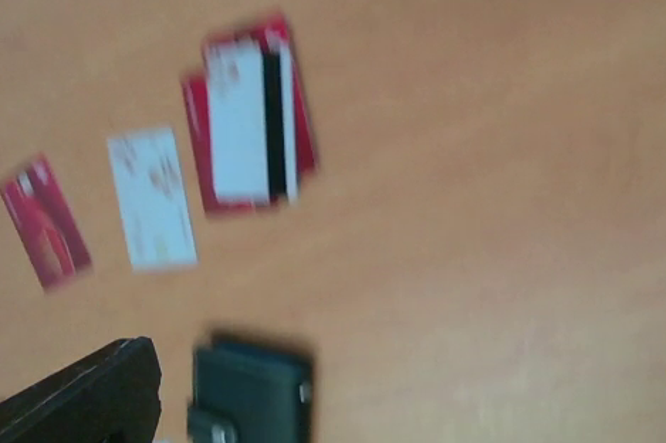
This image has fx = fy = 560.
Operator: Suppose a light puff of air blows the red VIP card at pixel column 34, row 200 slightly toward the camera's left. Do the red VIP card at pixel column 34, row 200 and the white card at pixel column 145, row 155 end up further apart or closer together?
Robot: Further apart.
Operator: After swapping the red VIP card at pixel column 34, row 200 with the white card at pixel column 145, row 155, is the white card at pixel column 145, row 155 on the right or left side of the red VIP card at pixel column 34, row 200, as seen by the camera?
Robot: Left.
